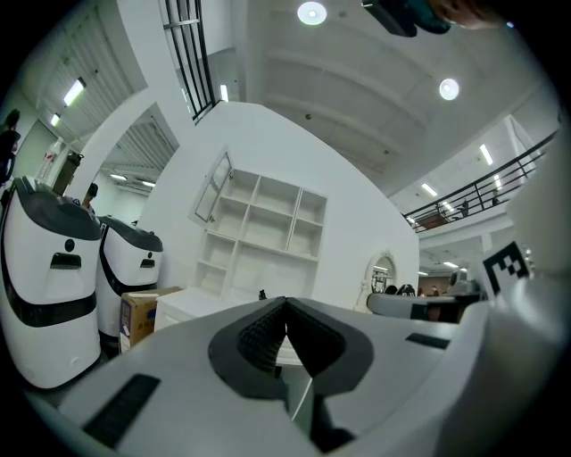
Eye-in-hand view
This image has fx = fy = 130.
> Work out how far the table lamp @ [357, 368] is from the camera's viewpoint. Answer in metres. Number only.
can't see any table lamp
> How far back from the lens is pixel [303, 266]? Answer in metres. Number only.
1.36
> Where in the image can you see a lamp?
[261, 294]
